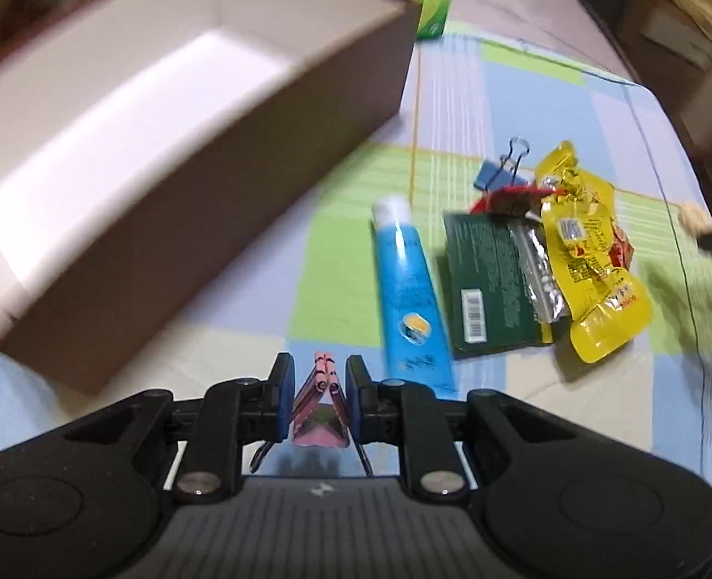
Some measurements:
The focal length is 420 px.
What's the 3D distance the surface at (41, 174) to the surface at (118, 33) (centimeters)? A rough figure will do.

15 cm

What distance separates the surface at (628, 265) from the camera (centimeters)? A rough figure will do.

30 cm

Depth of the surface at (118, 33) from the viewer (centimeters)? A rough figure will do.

29 cm

